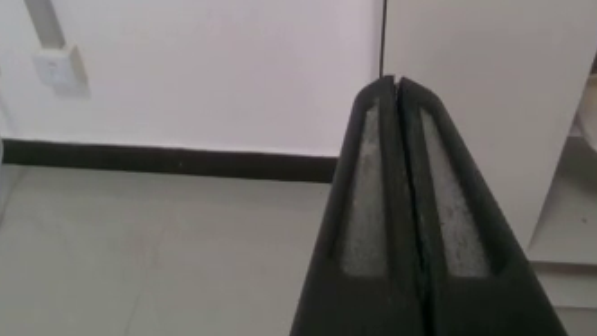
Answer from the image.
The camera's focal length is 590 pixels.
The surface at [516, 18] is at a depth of 23.5 inches.
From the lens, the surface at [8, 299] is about 42.1 inches away.
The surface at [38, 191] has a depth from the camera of 48.5 inches.
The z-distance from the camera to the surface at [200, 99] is 43.4 inches.
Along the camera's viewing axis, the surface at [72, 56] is 41.4 inches out.
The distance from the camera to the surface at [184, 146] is 46.9 inches.
